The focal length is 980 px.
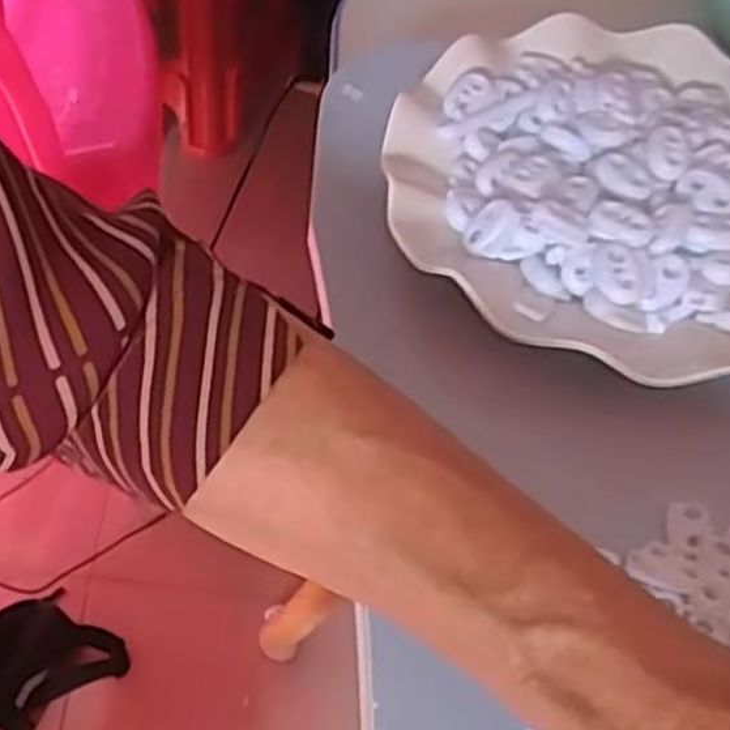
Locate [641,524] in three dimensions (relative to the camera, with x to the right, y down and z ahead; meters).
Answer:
(0.083, 0.050, 0.318)

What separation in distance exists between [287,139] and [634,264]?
152.5 cm

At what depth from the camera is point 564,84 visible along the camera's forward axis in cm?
41.3

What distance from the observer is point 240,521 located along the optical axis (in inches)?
10.26

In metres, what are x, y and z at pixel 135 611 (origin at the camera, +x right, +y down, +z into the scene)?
(-0.251, 0.270, 1.035)

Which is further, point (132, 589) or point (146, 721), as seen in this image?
point (132, 589)

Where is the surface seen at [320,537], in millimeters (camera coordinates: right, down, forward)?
(-12, 44, 249)

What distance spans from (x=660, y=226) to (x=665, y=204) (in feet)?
0.039

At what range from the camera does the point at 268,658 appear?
3.327 feet

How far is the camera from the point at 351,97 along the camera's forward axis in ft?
1.456

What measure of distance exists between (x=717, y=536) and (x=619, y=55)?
21.4cm

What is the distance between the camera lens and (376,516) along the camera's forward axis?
0.804ft

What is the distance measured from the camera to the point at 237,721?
95.4 cm

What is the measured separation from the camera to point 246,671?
39.25 inches

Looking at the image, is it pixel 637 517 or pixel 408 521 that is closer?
pixel 408 521

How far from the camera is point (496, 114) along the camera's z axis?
0.404 metres

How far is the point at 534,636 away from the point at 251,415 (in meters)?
0.087

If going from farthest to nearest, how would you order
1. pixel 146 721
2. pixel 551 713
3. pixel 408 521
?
pixel 146 721, pixel 408 521, pixel 551 713

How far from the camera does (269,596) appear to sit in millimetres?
1069

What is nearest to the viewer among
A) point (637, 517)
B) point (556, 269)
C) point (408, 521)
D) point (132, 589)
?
point (408, 521)

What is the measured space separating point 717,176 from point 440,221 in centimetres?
9.8

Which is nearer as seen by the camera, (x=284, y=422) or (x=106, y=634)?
(x=284, y=422)

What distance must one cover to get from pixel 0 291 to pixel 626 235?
0.705ft
